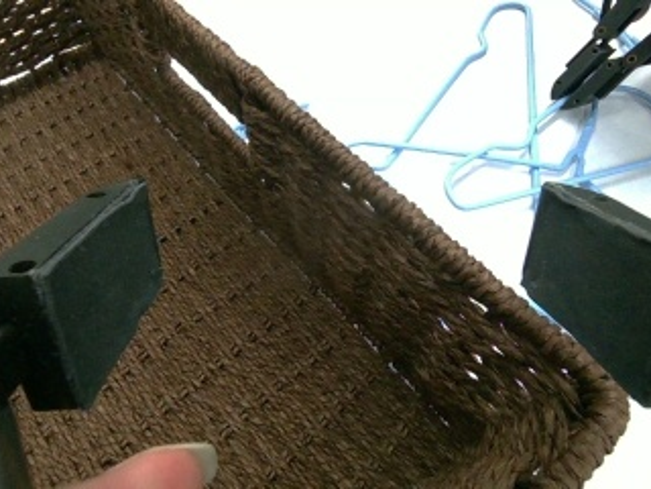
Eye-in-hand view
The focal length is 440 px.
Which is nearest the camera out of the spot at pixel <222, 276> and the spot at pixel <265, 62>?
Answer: spot at pixel <222, 276>
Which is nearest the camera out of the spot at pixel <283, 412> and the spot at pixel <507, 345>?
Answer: spot at pixel <507, 345>
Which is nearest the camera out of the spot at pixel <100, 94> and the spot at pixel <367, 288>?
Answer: spot at pixel <367, 288>
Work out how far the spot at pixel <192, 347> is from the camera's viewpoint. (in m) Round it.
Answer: 0.22
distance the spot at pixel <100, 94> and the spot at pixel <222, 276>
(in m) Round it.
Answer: 0.17
